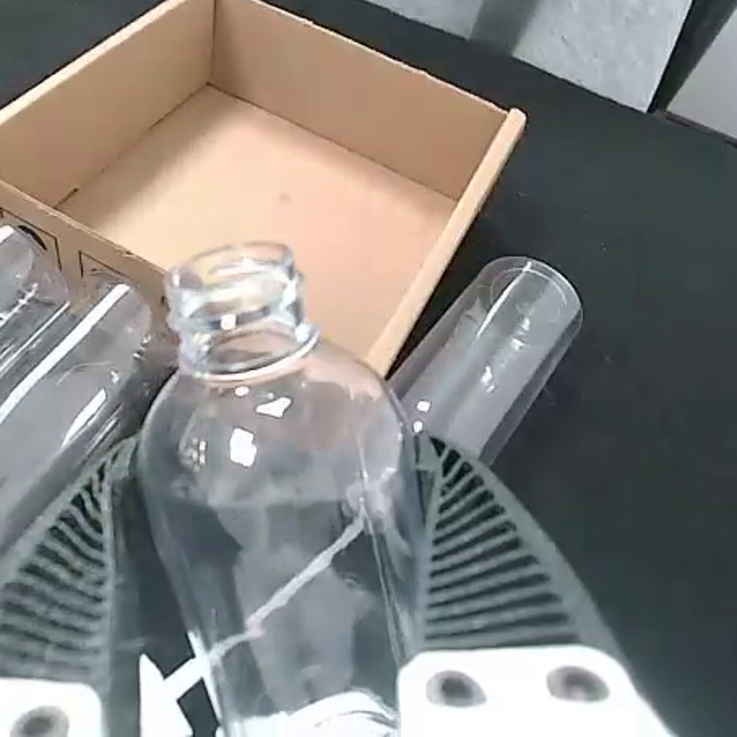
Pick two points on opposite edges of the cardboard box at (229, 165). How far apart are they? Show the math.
Actual size: about 15.3 cm
Edge pixels: (42, 84), (448, 260)
Size in the image = sqrt((448 - 42)^2 + (260 - 84)^2) = 443 px
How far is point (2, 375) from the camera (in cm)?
21.2
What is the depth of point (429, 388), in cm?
23.1
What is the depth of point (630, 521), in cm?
25.3
